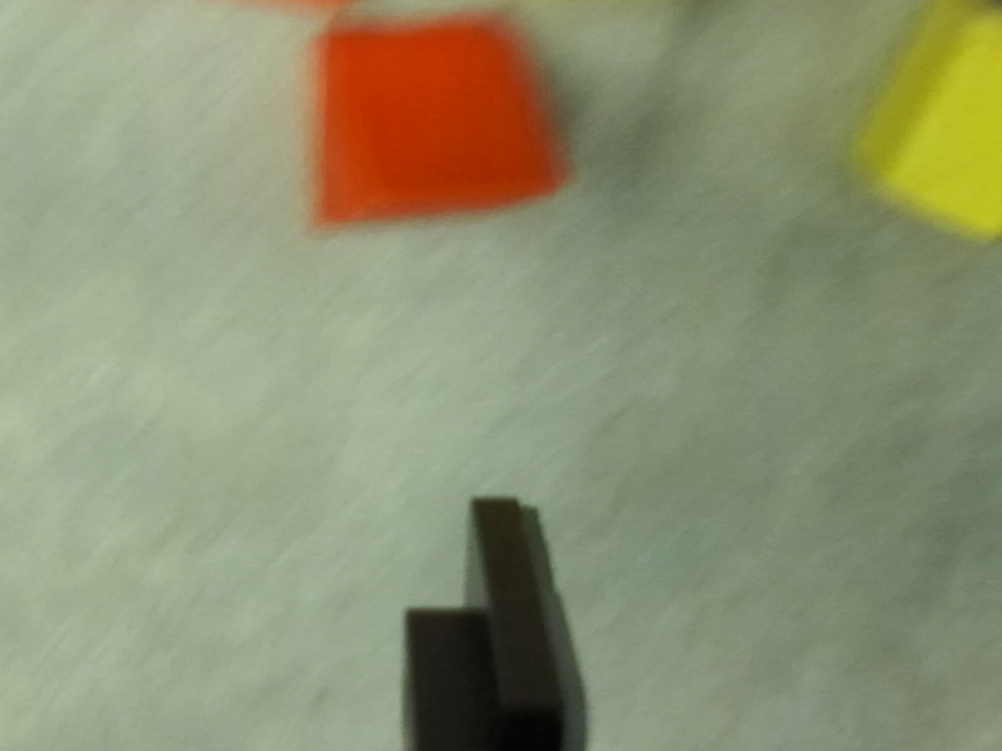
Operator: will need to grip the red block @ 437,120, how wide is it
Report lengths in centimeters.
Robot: 4.3 cm
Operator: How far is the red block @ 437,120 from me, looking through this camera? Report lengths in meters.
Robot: 0.255 m
